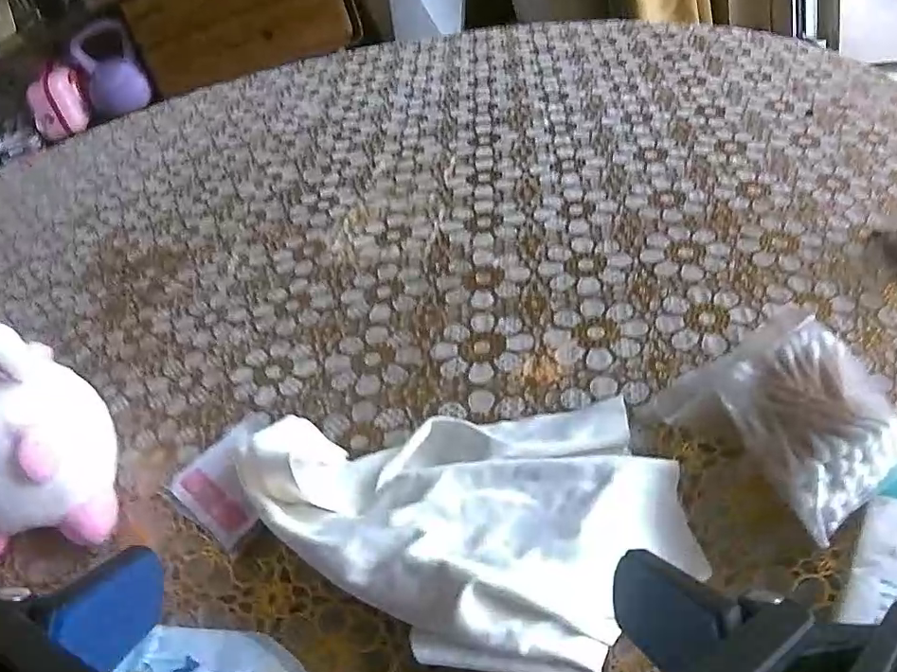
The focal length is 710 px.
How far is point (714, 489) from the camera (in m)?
0.22
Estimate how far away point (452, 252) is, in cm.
34.7
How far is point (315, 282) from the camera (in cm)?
36.1
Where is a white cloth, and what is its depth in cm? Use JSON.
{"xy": [488, 538], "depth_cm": 20.4}
